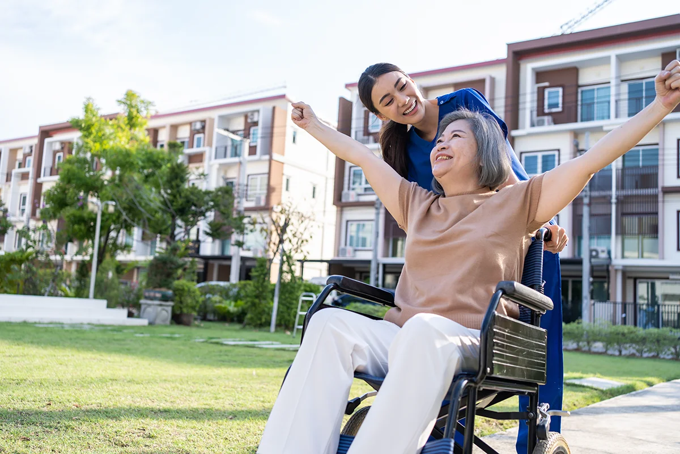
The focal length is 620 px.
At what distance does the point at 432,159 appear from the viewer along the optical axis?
86.7 inches

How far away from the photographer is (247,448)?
2.59 metres

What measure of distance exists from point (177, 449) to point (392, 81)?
5.81ft

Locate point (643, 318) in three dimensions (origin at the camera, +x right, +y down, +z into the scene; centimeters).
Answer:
(1019, 305, 2069)

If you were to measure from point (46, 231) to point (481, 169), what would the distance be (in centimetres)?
2177

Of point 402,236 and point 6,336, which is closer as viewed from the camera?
point 6,336

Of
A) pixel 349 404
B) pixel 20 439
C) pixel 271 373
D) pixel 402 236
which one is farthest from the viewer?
pixel 402 236

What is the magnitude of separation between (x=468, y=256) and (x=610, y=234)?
75.2 ft

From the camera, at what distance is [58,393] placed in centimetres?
346

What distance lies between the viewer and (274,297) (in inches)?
586

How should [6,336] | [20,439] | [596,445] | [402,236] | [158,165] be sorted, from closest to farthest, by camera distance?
1. [20,439]
2. [596,445]
3. [6,336]
4. [158,165]
5. [402,236]

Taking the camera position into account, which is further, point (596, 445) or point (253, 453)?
point (596, 445)

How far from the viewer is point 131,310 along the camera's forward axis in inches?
642

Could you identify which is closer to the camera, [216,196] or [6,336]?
[6,336]

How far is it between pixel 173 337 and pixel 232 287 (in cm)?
1100

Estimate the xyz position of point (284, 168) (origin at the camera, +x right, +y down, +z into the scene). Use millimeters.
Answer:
(-2928, -3047, 32312)

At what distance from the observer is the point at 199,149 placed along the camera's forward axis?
3281 centimetres

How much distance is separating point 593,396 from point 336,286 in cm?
391

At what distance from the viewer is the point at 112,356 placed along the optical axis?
5.93 metres

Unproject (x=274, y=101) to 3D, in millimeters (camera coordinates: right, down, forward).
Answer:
(-3354, -6432, 31562)

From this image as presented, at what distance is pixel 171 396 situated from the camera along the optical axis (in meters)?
3.72

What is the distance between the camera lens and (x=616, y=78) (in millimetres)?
22766

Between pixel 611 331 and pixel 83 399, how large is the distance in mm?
12551
